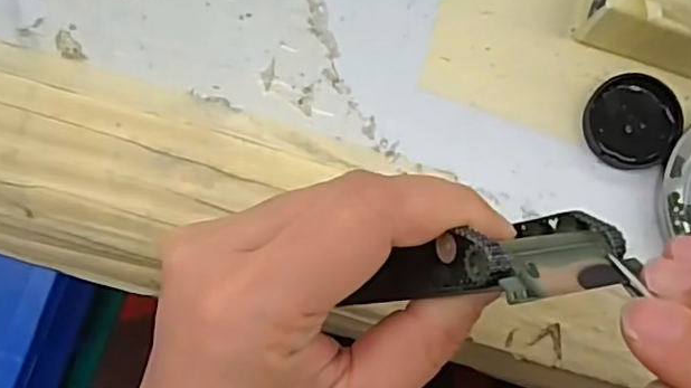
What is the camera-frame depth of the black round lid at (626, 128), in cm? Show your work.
Edge pixels: (582, 121), (683, 121)
Actual size parallel to the image plane ≈ 3.9 cm
Size in the image = 683 − 582 = 101 px
Focal length ≈ 660 px
Depth = focal length × actual size / size in the image = 660 × 3.9 / 101 = 25.5 cm
